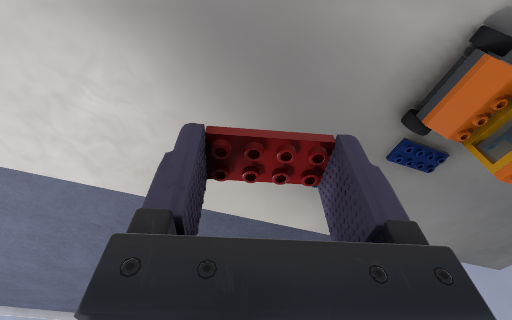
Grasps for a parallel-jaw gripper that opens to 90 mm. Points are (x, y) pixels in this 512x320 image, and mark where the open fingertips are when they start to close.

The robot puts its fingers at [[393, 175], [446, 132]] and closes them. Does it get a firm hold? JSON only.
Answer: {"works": false, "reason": "blocked"}

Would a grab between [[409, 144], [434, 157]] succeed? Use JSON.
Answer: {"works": false, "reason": "too_narrow"}

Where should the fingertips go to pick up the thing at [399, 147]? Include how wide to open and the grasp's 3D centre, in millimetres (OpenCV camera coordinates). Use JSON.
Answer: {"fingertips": [[378, 156], [451, 158]], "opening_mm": 89, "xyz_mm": [190, -3, 293]}

